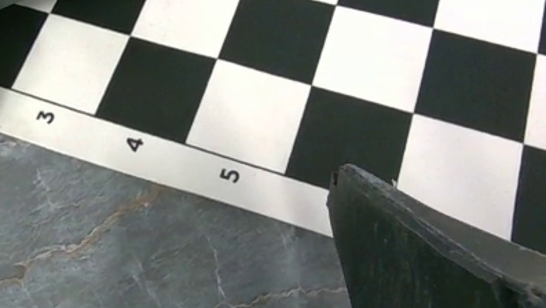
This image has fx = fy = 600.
Say the depth of the spot at (112,106). 0.219 m.
i need the depth for the spot at (530,37) 0.236 m.
How far back from the lens is the spot at (378,197)? 0.125 m.
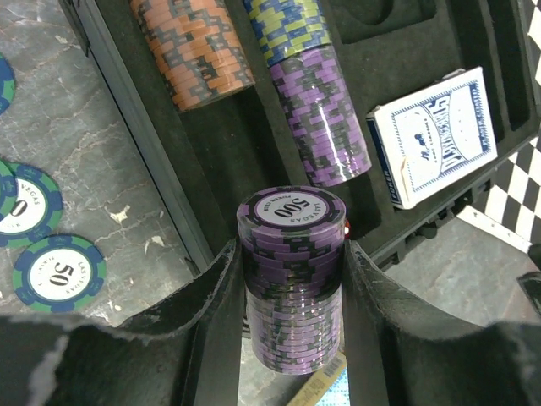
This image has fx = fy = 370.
Say the depth of the spot at (390,145). 0.215 m.
i need the depth for the spot at (221,288) 0.096 m.
How far back from the lens is the spot at (181,150)? 0.166 m.
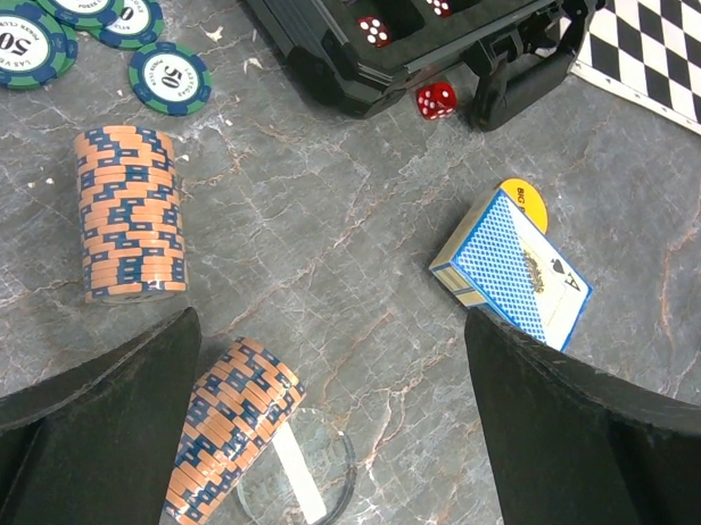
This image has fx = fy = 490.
Say the depth of the spot at (163,378). 0.116 m.
i need the depth for the spot at (332,155) 0.281 m.
How far back from the lens is the spot at (189,367)? 0.138 m.
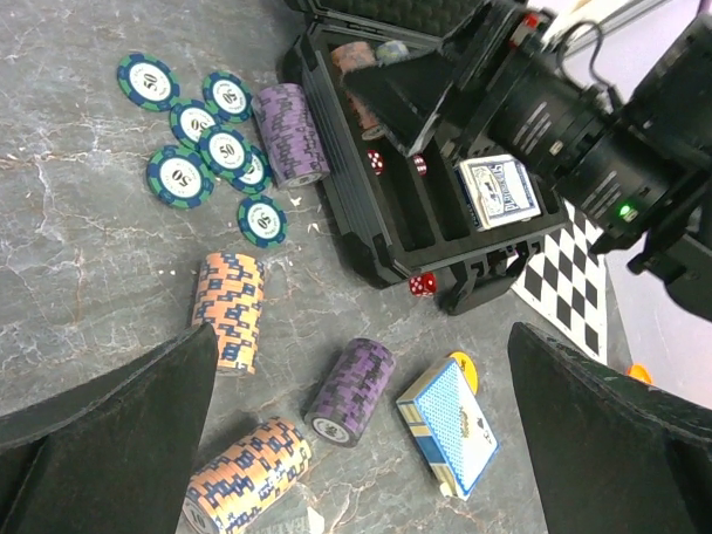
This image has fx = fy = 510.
Say the depth of the spot at (559,291). 0.650 m.
i need the depth for the spot at (545,339) 0.123 m.
How far back from the lens is the spot at (583,77)? 0.865 m.
